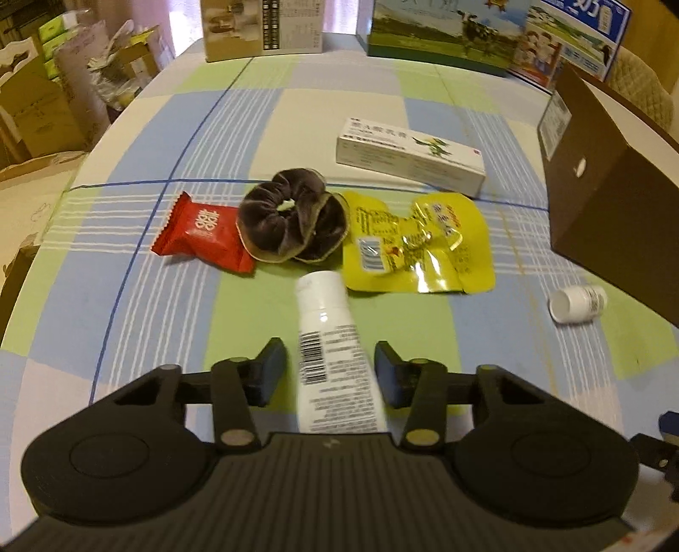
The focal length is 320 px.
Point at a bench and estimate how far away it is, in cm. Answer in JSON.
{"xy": [126, 306], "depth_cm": 17.7}
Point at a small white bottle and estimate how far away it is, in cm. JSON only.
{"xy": [577, 302], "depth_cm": 16.9}
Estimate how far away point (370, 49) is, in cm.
40.7
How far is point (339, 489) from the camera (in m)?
0.047
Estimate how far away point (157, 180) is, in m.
0.242
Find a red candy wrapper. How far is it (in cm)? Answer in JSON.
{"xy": [202, 234], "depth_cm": 18.5}
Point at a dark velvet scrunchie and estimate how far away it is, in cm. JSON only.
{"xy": [290, 225], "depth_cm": 18.0}
